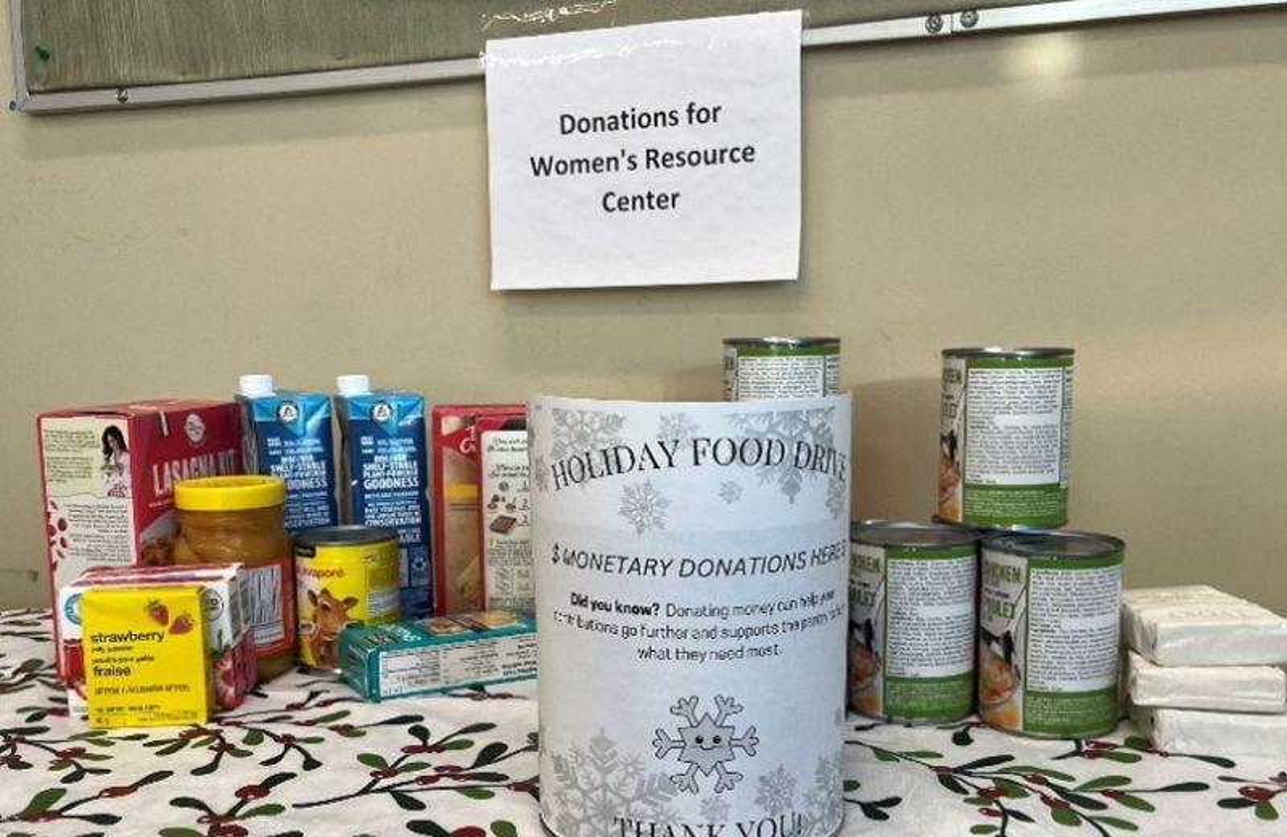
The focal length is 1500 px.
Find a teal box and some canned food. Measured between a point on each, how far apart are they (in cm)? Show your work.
Teal box: at (438, 654), depth ≈ 96.7 cm
Canned food: at (1049, 633), depth ≈ 88.5 cm
Difference in the image plane ≈ 37.4 cm
Depth difference = 96.7 - 88.5 = 8.2 cm
Straight-line distance = √(difference in the image plane² + depth difference²) = √(37.4² + 8.2²) = 38.3 cm
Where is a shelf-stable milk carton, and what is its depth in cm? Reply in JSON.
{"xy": [390, 478], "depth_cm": 106.6}
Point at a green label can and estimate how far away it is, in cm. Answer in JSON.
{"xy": [912, 620], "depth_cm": 91.0}
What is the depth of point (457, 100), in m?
1.175
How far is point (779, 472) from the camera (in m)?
0.745
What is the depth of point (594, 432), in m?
0.747
